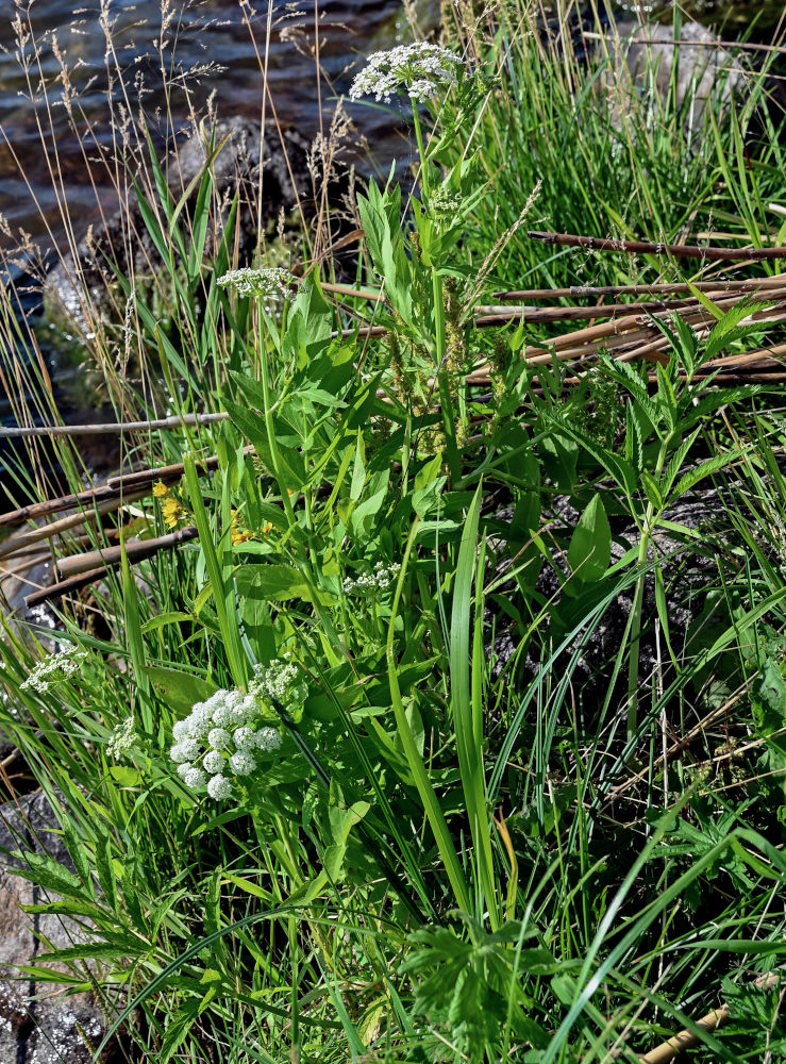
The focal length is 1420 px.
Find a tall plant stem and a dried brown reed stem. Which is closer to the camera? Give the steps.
Tall plant stem: at (437, 319), depth ≈ 143.9 cm
Dried brown reed stem: at (131, 552), depth ≈ 160.8 cm
Depths: 143.9 < 160.8
Answer: tall plant stem
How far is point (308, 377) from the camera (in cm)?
137.2
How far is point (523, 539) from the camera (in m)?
1.51
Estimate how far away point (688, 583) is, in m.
1.66
